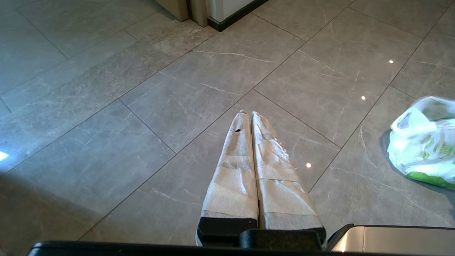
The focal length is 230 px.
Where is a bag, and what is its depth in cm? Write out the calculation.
Location: (423, 145)
Edge pixels: (420, 98), (420, 182)
Span in the image = 182 - 98 = 84 px
Physical span: about 26.6 cm
Depth = focal length * physical span / span in the image = 230 * 26.6 / 84 = 72.8 cm
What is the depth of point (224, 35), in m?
1.162
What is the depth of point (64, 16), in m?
1.278
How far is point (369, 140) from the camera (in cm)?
83.1
